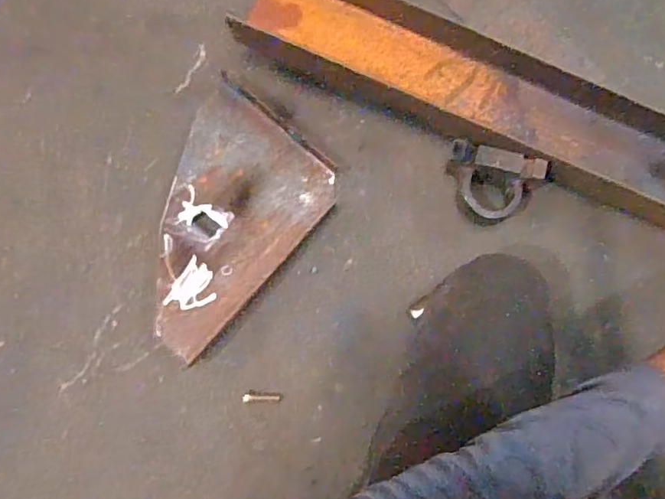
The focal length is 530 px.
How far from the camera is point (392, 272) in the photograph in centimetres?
73.0

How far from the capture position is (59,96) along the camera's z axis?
0.836 m

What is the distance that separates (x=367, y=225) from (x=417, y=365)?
26.5 centimetres

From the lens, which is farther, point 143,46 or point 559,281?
point 143,46

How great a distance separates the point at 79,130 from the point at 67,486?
0.481 meters

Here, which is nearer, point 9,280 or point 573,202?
point 573,202

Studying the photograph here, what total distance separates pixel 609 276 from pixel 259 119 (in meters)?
0.551

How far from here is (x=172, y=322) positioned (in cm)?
73.8

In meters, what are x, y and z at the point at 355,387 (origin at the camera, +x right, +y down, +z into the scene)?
(0.036, 0.186, 0.719)

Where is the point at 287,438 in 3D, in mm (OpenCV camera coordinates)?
(-53, 249, 724)

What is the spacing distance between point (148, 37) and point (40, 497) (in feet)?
2.114

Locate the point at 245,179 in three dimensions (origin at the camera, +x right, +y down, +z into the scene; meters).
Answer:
(-0.114, -0.097, 0.758)

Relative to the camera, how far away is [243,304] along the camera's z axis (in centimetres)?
73.7

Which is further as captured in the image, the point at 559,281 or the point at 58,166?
the point at 58,166

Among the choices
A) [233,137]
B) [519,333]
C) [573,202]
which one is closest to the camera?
[519,333]

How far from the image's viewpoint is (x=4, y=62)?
854 millimetres

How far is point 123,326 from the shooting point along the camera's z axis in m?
0.763

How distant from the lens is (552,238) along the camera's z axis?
2.342 ft

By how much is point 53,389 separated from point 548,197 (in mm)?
714

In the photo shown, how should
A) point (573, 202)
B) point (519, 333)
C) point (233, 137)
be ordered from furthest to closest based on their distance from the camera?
point (233, 137) → point (573, 202) → point (519, 333)

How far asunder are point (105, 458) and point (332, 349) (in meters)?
0.327

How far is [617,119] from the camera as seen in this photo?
68.1 centimetres

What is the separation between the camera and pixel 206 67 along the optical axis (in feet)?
2.602
